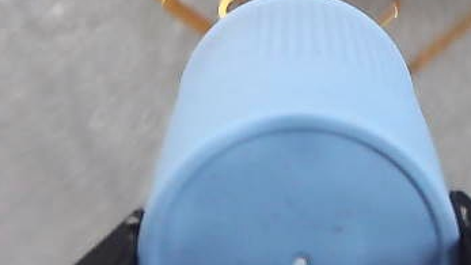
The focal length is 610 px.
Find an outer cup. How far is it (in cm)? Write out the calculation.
Position in the image: (299, 238)
Opposite edges: (151, 197), (446, 193)
Span in the image = √((446 − 151)² + (197 − 193)²) = 295 px
Physical span ≈ 4.9 cm
Depth = focal length × physical span ÷ span in the image = 610 × 4.9 ÷ 295 = 10.1 cm
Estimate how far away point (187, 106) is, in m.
0.122
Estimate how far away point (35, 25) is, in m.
0.489
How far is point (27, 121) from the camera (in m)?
0.475
